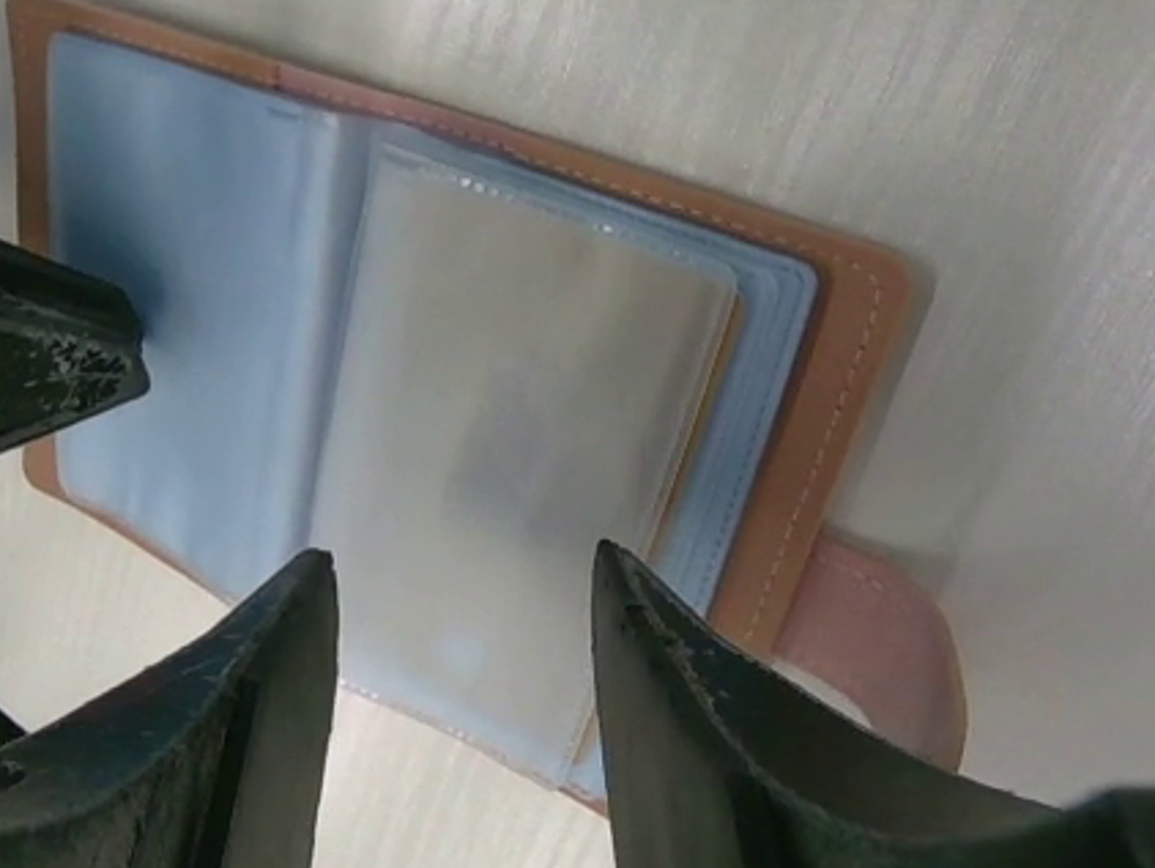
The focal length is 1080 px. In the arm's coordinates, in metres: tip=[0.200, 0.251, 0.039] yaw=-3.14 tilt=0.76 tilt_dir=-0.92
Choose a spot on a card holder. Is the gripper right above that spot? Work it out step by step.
Card holder: at (458, 349)
Spot straight below the gripper: (542, 517)
Gap right in the image: about -0.015 m
Gap up in the image: about 0.025 m
Image right, in the arm's axes = (cos(yaw), sin(yaw)) = (cos(-3.14), sin(-3.14)) = (-1.000, -0.002)
Image up, in the arm's axes = (-sin(yaw), cos(yaw)) = (0.002, -1.000)
Move = gap right * image right + gap up * image up = -0.015 * (-1.000, -0.002) + 0.025 * (0.002, -1.000) = (0.015, -0.025) m
Goal = tip + move = (0.200, 0.251) + (0.015, -0.025) = (0.215, 0.226) m
Length of the move = sqrt(0.015^2 + (-0.025)^2) = 0.029 m
Lined up (within 0.02 m)? 0.029 >= 0.02, so no
